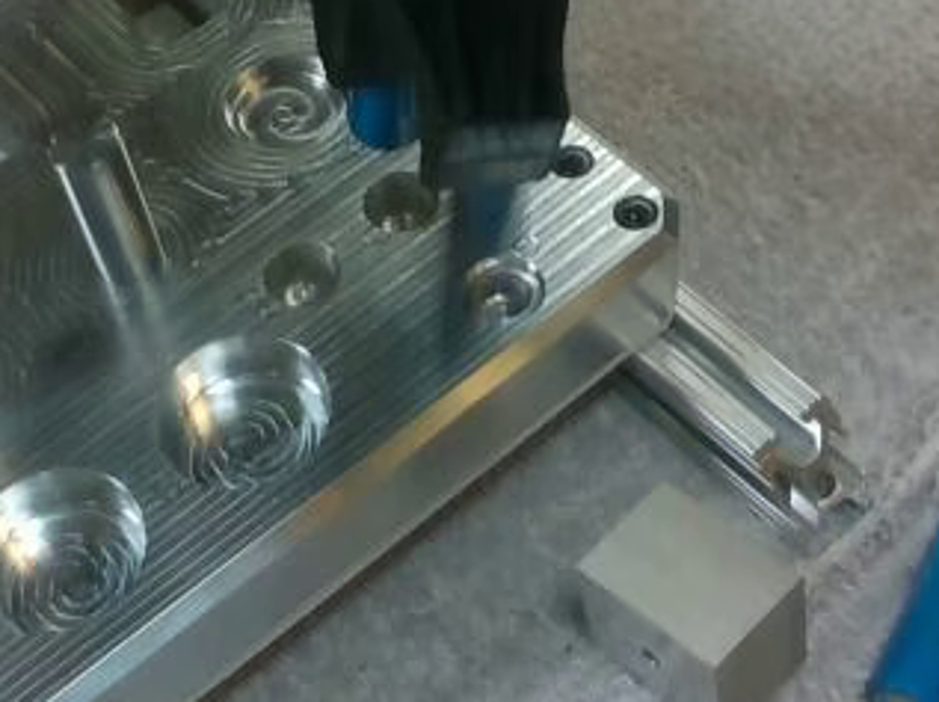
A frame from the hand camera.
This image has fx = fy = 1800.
Width across the metal block located at x=691, y=596, please. (in m) Use a full sentence.
To grasp the metal block located at x=691, y=596, the gripper must open about 0.052 metres.

How far away from the viewer does the metal block located at x=691, y=596 sit? (in m) Use a full sentence.
The camera depth at the metal block located at x=691, y=596 is 0.387 metres.

